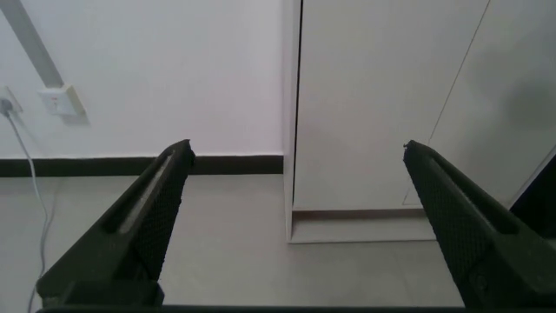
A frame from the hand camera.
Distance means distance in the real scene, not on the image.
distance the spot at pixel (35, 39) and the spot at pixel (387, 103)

66.2 centimeters

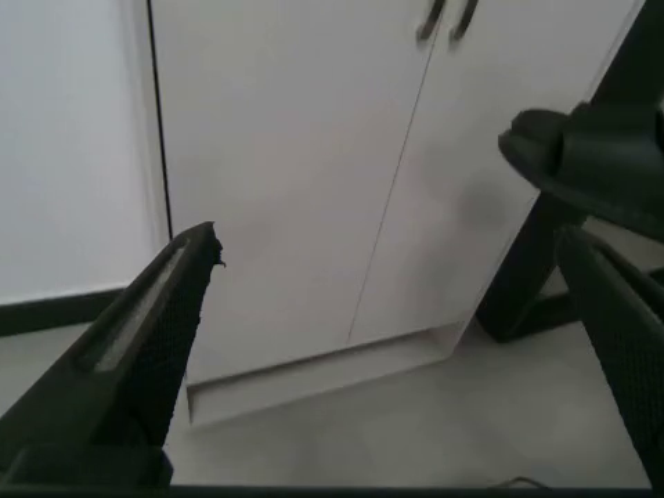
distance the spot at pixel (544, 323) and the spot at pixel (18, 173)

90.3 centimeters

